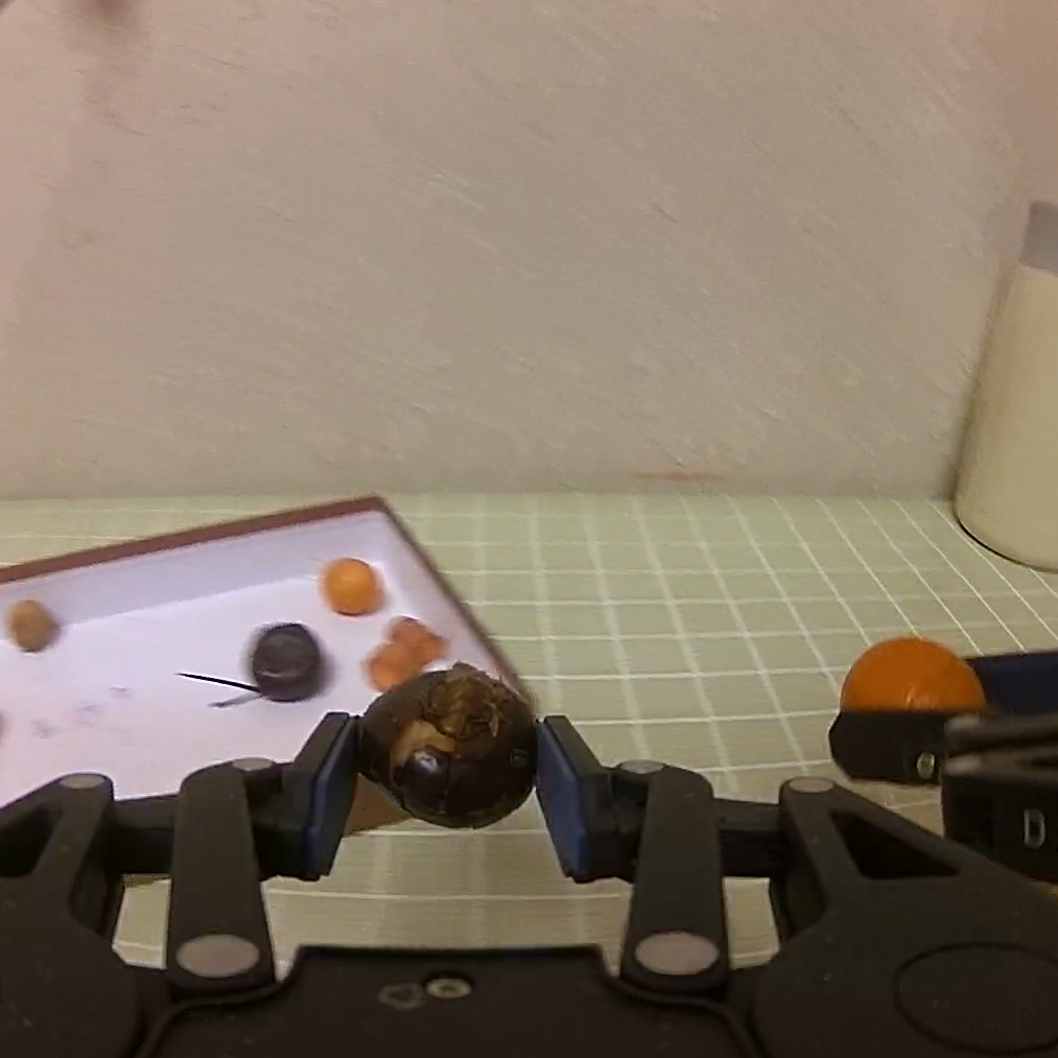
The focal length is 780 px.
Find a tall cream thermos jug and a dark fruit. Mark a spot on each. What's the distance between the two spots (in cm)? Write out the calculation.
Tall cream thermos jug: at (1057, 389), depth ≈ 41.3 cm
Dark fruit: at (448, 743), depth ≈ 14.0 cm
Difference across the image ≈ 44.8 cm
Depth difference = 41.3 − 14.0 = 27.3 cm
Total distance = √(difference across the image² + depth difference²) = √(44.8² + 27.3²) = 52.5 cm
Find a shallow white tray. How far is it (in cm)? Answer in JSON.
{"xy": [146, 611], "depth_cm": 44.3}
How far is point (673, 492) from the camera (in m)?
0.601
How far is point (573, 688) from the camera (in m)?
0.386
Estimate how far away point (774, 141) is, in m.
0.468
